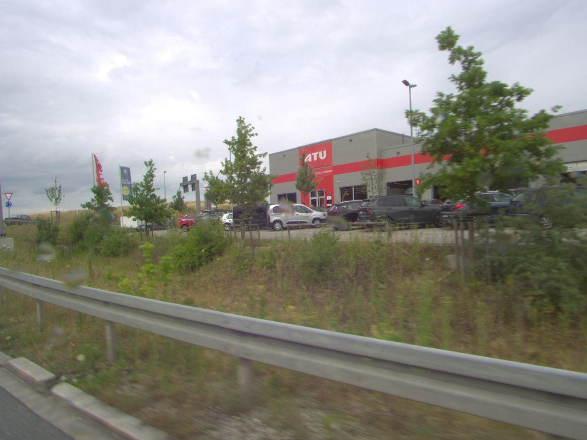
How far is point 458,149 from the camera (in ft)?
30.3

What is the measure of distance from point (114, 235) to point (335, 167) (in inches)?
989

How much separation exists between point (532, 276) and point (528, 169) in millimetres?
2079

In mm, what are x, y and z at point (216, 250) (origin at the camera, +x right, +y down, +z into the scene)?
(-3688, 1404, 17138)

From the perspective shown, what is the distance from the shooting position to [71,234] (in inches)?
1278

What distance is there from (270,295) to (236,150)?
22.1 feet

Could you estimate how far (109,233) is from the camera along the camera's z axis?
2859 centimetres

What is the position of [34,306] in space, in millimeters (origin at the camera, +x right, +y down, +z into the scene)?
(-4527, 1458, 6222)

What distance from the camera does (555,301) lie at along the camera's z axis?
7398mm

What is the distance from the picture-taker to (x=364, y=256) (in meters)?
11.1

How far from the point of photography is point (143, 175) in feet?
75.3

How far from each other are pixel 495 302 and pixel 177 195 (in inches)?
2090

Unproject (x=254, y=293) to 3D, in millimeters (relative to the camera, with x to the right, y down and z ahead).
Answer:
(-1391, 2534, 12805)

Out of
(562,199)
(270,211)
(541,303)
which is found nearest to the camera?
(541,303)

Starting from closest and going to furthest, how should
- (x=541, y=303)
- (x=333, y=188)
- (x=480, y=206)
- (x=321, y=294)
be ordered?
(x=541, y=303)
(x=480, y=206)
(x=321, y=294)
(x=333, y=188)

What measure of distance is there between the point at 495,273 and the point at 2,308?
10.5 metres

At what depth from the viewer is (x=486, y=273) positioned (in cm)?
860

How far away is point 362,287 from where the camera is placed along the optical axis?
10554 mm

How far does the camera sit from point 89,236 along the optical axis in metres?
32.0

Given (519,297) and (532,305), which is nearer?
(532,305)

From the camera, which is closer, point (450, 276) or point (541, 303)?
point (541, 303)

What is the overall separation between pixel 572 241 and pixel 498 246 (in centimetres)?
141
